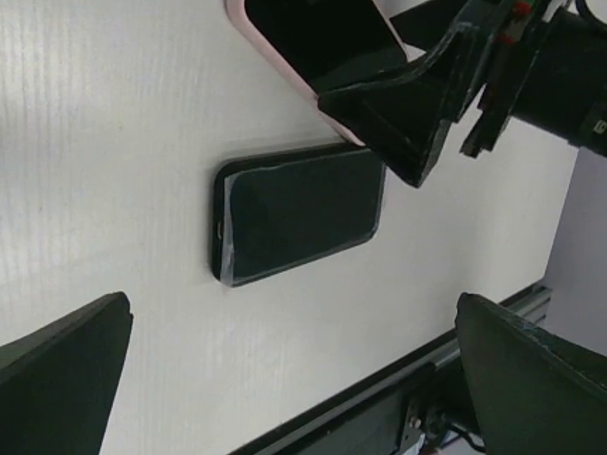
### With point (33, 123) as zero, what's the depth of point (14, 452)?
Around -5.5 inches.

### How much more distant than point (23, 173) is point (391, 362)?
Around 11.9 inches.

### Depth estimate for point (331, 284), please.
Around 16.4 inches.

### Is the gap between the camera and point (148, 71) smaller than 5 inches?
No.

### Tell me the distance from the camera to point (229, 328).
Around 13.8 inches.

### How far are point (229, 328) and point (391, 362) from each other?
Around 9.2 inches.

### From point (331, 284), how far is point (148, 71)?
Around 8.6 inches.

